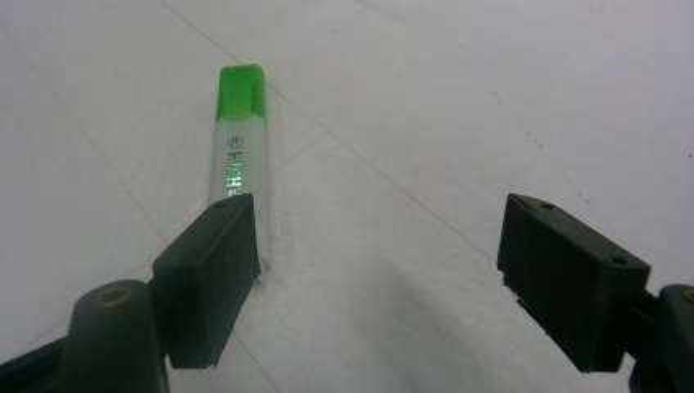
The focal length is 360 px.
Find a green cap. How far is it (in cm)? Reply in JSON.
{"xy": [241, 77], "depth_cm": 18.7}
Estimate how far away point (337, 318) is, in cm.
13.8
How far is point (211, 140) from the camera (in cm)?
18.4
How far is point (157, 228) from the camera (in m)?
0.157
